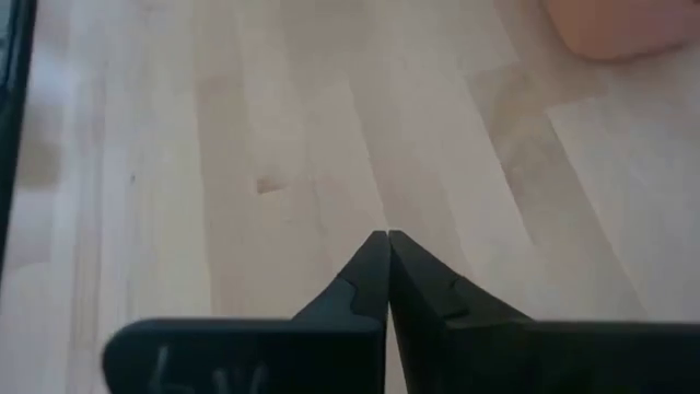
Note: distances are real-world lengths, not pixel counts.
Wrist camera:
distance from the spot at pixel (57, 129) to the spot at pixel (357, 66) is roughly 30 cm
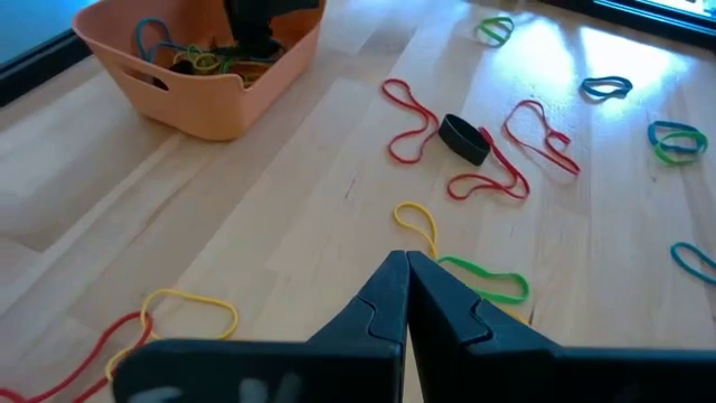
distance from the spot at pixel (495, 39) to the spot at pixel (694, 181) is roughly 29 cm
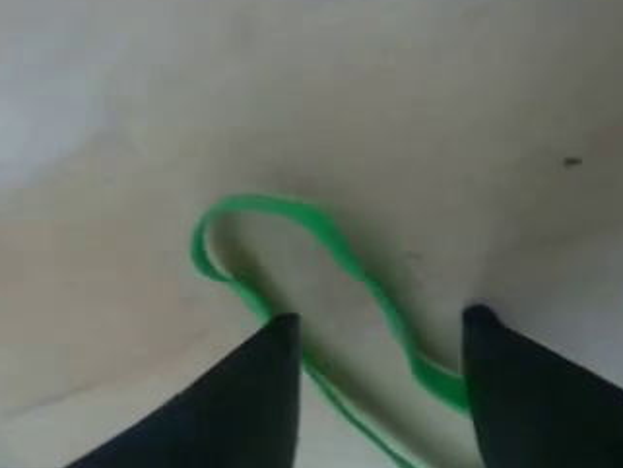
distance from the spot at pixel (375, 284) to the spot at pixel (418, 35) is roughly 3 cm
